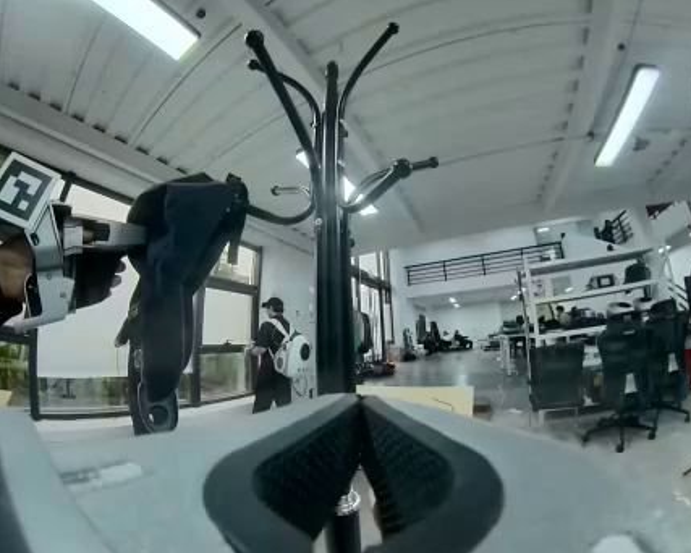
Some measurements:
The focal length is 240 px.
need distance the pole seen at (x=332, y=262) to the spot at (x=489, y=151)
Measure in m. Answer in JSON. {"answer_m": 2.58}
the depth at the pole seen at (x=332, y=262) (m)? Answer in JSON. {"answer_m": 0.31}
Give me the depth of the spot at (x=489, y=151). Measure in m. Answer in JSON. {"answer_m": 2.05}
